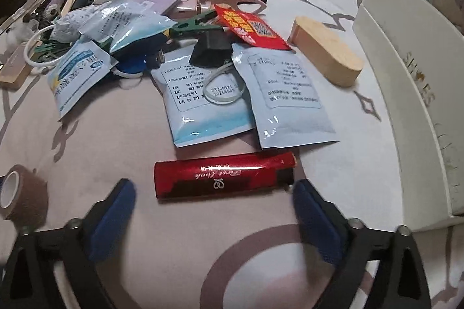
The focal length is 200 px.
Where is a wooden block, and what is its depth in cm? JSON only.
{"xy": [333, 59], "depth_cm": 14.7}
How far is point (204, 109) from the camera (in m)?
0.128
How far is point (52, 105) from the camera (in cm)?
14.1
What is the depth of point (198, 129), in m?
0.121
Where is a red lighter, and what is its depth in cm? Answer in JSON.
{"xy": [227, 175], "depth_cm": 10.4}
